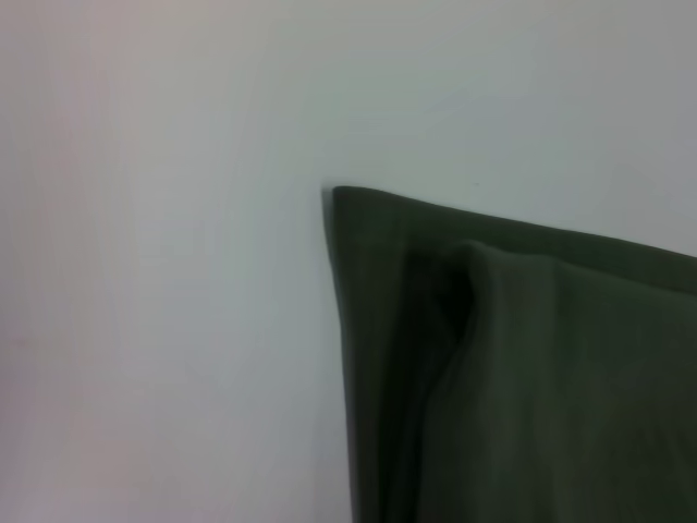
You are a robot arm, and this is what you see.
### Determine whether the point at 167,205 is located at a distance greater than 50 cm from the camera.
no

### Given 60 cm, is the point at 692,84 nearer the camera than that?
yes

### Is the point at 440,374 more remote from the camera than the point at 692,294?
no

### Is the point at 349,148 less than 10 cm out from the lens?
no

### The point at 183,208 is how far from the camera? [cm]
18.9 cm

